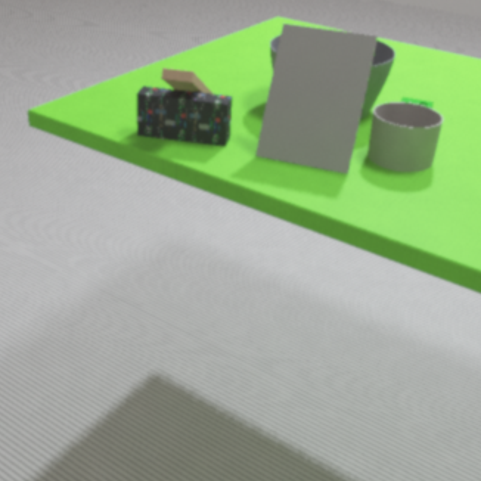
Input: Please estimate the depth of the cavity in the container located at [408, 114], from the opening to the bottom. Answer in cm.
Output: 6.4
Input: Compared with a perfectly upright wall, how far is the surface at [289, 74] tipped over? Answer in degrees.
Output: 29
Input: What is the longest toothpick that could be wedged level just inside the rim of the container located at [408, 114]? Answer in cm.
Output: 9.4
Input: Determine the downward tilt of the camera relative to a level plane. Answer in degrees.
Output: 33
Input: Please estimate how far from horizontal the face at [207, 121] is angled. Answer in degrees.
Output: 90
